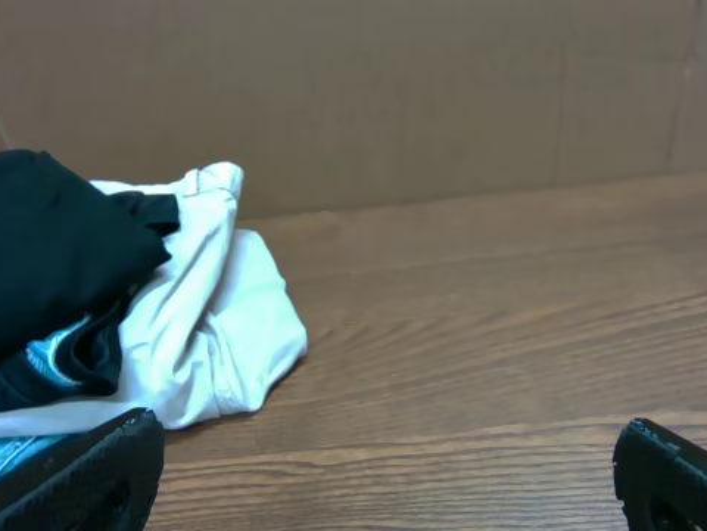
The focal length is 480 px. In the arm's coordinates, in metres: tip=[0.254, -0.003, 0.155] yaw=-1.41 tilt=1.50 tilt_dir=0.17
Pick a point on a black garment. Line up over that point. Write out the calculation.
Black garment: pixel (36, 251)
Spot straight below the gripper: below the image
Gap right in the image ≈ -0.229 m
Gap up in the image ≈ 0.196 m
Image right, in the arm's axes = (cos(yaw), sin(yaw)) = (cos(-1.41), sin(-1.41)) = (0.160, -0.987)
Image up, in the arm's axes = (-sin(yaw), cos(yaw)) = (0.987, 0.160)
Move = gap right * image right + gap up * image up = -0.229 * (0.160, -0.987) + 0.196 * (0.987, 0.160) = (0.157, 0.257) m
Goal = tip + move = (0.254, -0.003) + (0.157, 0.257) = (0.411, 0.254) m
Length of the move = sqrt(0.157^2 + 0.257^2) = 0.301 m
Already lined up (within 0.02 m)? 0.301 >= 0.02, so no
